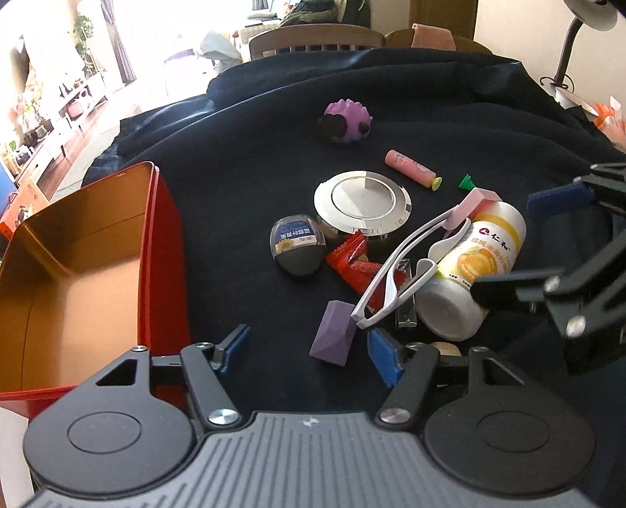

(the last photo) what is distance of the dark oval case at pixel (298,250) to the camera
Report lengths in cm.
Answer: 20.7
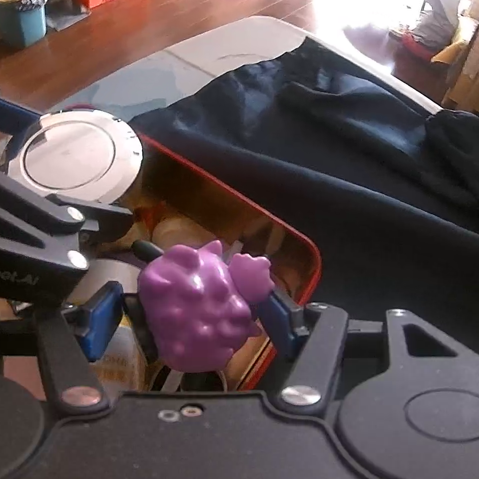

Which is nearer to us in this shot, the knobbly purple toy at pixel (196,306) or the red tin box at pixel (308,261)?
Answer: knobbly purple toy
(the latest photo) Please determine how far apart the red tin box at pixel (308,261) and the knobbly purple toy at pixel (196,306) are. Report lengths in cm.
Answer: 9.5
